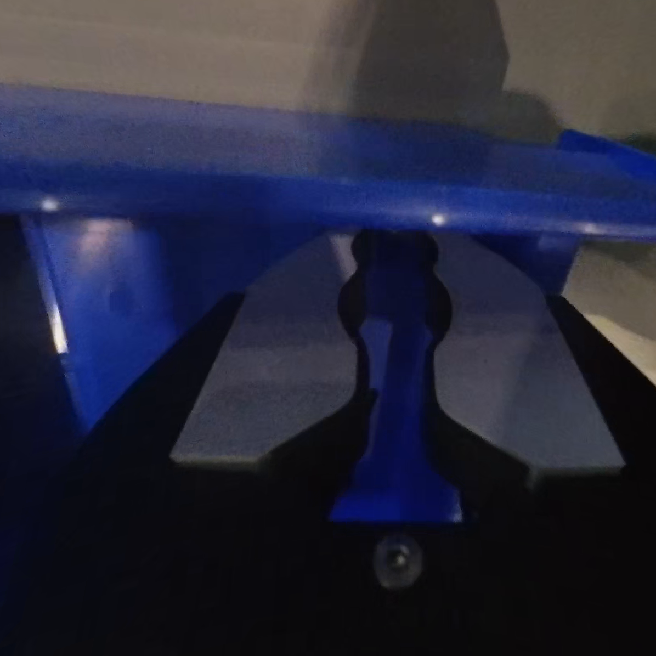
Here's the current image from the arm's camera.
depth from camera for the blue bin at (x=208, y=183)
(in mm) 38 millimeters
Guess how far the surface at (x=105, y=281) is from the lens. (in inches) 6.3 inches
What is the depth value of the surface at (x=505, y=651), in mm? 47 millimeters
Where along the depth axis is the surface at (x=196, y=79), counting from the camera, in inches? 4.8 inches
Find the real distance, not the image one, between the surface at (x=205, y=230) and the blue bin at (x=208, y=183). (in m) 0.117 meters
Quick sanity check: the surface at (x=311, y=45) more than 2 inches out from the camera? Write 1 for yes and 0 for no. 1
